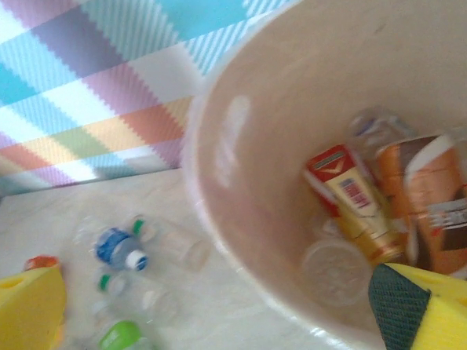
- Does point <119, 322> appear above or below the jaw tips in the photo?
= below
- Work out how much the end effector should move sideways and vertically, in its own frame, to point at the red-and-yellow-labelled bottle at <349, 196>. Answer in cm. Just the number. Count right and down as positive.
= [+14.3, +10.1]
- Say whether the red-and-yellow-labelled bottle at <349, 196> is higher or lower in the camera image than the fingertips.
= higher
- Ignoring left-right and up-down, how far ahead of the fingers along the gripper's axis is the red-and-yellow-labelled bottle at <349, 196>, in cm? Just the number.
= 21.1
